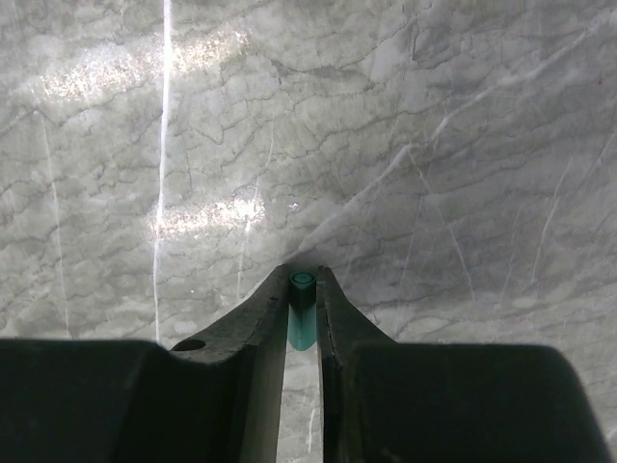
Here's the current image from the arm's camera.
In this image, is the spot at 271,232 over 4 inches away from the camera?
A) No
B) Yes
B)
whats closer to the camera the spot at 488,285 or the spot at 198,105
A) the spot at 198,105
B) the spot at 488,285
A)
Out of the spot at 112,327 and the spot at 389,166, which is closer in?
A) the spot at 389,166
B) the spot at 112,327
A)
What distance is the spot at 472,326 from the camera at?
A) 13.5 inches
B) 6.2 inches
B)
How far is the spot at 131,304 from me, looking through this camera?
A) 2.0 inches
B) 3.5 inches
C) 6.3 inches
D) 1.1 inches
C)
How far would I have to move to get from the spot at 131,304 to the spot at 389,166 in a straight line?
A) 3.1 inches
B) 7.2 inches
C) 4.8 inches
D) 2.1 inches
C)
